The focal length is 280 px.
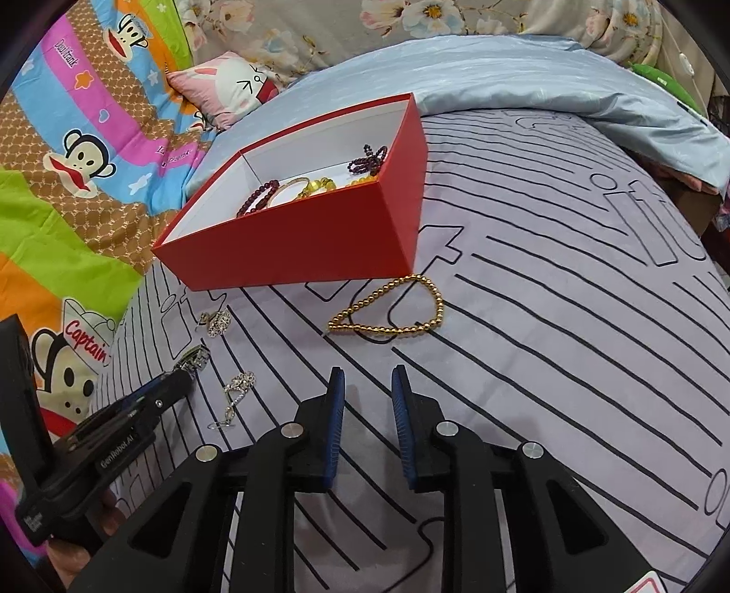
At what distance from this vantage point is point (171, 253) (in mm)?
197

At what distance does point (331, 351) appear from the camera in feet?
0.519

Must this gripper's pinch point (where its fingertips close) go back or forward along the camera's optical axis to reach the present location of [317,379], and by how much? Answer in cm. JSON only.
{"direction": "forward", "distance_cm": 2.2}

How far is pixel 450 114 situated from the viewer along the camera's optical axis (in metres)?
0.299

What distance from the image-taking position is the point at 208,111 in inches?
26.63

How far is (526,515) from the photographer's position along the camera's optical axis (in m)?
0.047

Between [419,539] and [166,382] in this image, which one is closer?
[419,539]

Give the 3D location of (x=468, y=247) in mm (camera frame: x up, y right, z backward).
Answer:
(37, 63, -165)

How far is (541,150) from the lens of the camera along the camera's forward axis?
199mm

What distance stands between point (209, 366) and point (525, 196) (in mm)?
267

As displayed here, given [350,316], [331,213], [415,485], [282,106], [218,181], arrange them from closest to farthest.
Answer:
[415,485]
[331,213]
[350,316]
[218,181]
[282,106]

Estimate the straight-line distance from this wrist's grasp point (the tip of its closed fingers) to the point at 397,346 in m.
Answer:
0.027

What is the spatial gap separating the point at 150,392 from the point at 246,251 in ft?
0.383

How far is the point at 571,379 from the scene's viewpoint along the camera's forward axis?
0.334 feet

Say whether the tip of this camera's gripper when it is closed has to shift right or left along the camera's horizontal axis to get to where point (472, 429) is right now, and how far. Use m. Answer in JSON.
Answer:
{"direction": "right", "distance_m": 0.045}

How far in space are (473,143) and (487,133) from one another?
0.032 meters

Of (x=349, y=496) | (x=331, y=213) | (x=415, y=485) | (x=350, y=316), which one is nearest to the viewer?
(x=415, y=485)

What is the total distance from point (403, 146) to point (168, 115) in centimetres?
89.2

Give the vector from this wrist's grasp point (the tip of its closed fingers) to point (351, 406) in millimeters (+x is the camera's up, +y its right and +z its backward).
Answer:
(-13, -9, -7)

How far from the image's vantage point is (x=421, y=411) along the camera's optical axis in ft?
0.290

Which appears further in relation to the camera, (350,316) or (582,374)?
(350,316)

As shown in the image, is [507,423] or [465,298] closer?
[507,423]

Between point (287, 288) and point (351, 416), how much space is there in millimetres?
108

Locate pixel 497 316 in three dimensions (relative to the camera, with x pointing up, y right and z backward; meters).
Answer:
(-0.005, 0.067, -0.134)

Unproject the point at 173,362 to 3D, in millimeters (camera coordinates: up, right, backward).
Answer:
(-49, -171, -204)

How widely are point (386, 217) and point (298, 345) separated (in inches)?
3.61

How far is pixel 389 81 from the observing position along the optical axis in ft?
1.325
